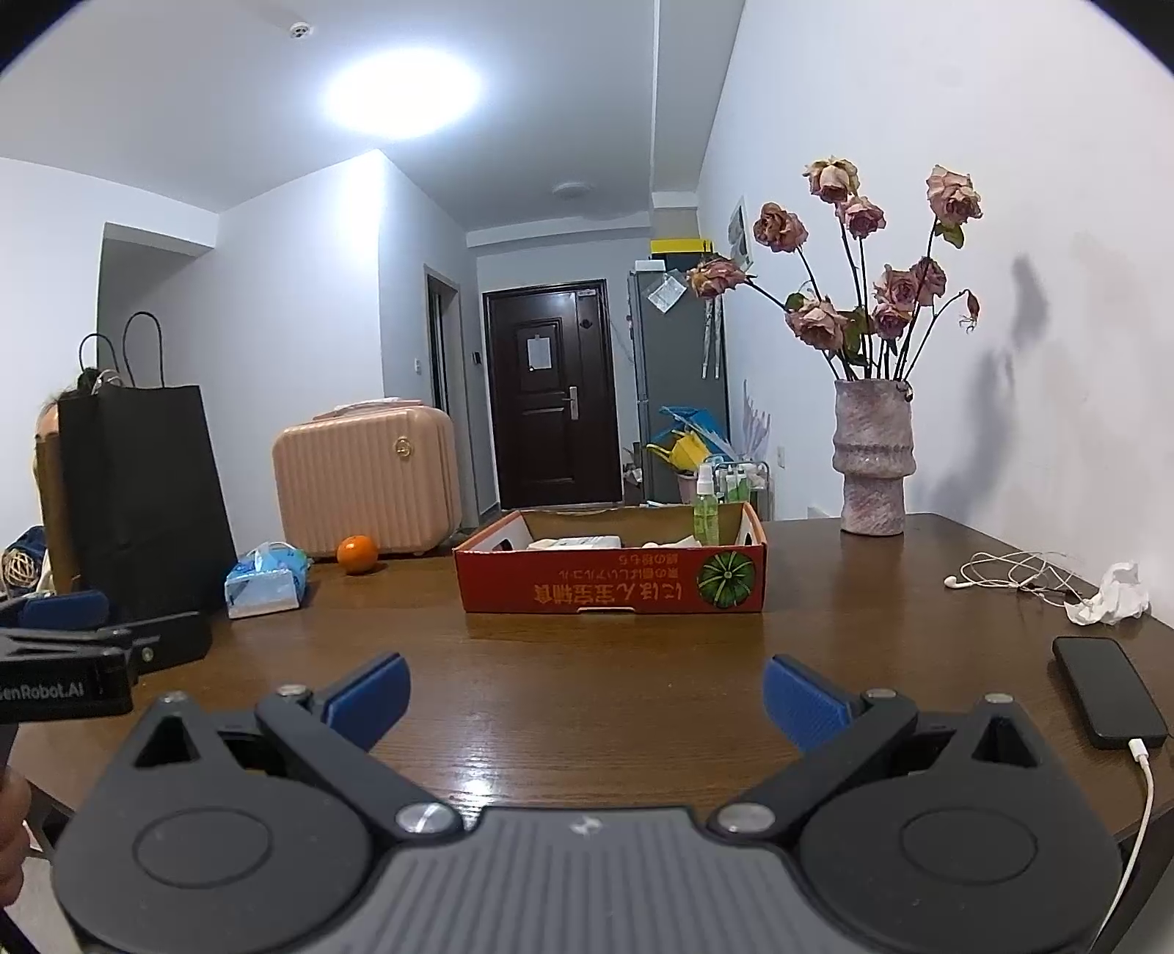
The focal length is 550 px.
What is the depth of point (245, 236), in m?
2.74
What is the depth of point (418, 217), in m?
3.34
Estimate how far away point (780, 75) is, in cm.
126.4
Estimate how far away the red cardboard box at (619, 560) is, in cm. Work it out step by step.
Real size ≈ 32.5 cm
Opposite edges: (457, 565), (765, 557)
Size in pixels = sqrt((765 - 457)^2 + (565 - 557)^2) = 308 px
Distance = focal length * real size / size in pixels = 550 * 32.5 / 308 = 58.0 cm
